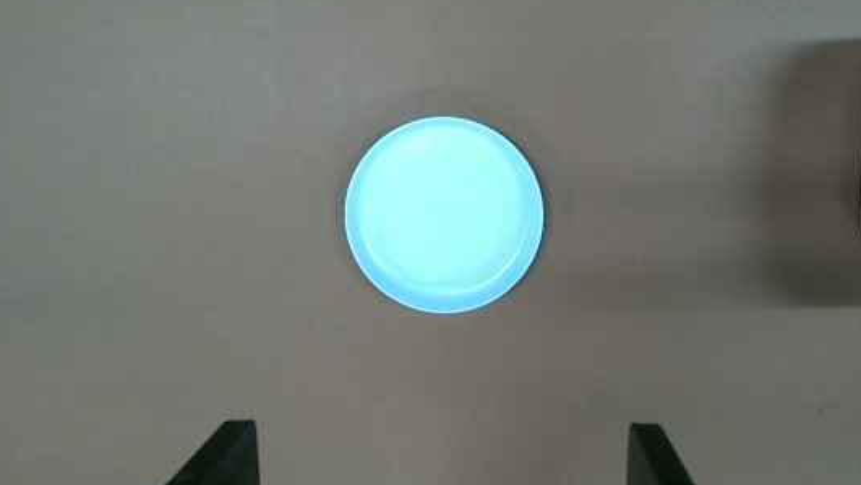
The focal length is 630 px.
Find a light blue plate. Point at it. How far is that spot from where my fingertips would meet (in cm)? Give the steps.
Where the fingertips would meet: pixel (442, 458), depth ≈ 16.4 cm
Light blue plate: pixel (446, 213), depth ≈ 60.4 cm
Forward = object depth - fingertip depth = 60.4 - 16.4 = 44.0 cm
Right of the fingertips ≈ -2.3 cm
Down from the fingertips ≈ -7.0 cm
Distance = sqrt(forward^2 + right^2 + down^2) = sqrt(44.0^2 + (-2.3)^2 + (-7.0)^2) = 44.6 cm
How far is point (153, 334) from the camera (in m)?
0.626
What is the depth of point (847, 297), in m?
0.621
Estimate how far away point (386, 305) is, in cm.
62.2
